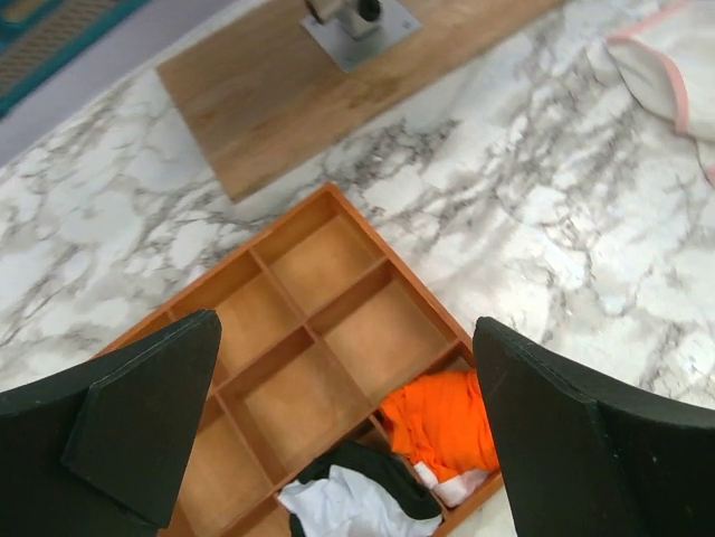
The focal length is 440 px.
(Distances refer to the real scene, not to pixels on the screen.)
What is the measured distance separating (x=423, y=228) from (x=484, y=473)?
207 mm

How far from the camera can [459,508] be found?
27.7 cm

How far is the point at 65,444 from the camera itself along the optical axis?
0.242 feet

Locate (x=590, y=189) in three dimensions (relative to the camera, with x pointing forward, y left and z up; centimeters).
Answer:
(38.7, -20.5, 7.5)

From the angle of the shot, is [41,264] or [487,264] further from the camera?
[41,264]

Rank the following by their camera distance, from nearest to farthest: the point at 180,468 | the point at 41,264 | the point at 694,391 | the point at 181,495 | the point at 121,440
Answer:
1. the point at 121,440
2. the point at 180,468
3. the point at 694,391
4. the point at 181,495
5. the point at 41,264

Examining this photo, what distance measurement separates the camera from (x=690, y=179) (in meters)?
0.38

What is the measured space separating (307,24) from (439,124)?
0.661 feet

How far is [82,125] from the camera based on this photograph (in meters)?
0.51

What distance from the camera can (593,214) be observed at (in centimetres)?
37.9

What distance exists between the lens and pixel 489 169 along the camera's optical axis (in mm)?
410

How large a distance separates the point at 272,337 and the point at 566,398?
1.058ft

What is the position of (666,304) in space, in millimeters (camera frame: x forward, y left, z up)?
(343, -242, -25)

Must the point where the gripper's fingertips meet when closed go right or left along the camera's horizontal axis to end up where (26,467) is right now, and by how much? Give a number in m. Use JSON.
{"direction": "left", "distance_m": 0.044}

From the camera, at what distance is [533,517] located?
0.316 feet

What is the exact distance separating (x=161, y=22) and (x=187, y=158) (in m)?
0.21

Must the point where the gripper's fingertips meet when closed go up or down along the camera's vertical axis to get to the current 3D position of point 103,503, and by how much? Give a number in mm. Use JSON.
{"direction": "down", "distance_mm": 26}

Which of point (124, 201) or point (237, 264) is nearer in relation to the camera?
point (237, 264)

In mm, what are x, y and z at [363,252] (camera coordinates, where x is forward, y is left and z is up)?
(396, -3, 19)

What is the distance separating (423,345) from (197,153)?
31.7 centimetres

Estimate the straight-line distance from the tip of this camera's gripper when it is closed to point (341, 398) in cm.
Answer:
22.1

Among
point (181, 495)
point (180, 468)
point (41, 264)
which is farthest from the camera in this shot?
point (41, 264)

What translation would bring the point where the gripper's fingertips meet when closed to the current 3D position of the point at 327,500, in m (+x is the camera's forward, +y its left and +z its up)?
(0.137, 0.015, -0.130)

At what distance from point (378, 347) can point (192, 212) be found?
0.781ft

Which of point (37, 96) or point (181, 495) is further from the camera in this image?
point (37, 96)

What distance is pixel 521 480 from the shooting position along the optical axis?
0.341 ft

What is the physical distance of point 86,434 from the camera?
0.260 feet
